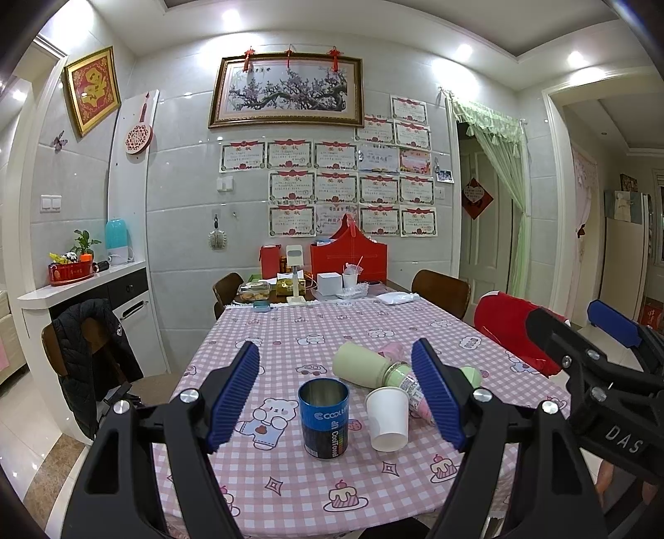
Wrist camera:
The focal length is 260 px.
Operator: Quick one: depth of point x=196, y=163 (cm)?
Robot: around 129.3 centimetres
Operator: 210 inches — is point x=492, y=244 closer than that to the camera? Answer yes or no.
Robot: yes
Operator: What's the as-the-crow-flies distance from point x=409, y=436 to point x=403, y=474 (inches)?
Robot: around 3.2 inches
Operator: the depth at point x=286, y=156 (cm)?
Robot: around 139.5 centimetres
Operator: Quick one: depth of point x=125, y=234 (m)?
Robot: around 1.194 metres
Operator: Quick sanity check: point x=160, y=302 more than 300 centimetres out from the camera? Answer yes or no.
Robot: no
